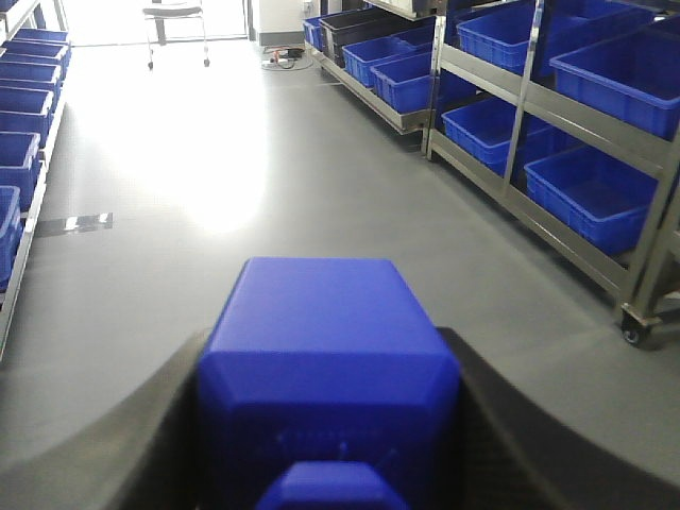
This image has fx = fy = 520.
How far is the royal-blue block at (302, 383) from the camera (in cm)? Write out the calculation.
Actual size ≈ 4.5 cm
Endpoints: (197, 383), (460, 383)
Apparent size = 460 − 197 = 263 px
Depth = focal length × actual size ÷ apparent size = 520 × 4.5 ÷ 263 = 8.9 cm
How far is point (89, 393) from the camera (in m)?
1.40
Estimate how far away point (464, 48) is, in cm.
221.1
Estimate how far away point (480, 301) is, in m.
1.71
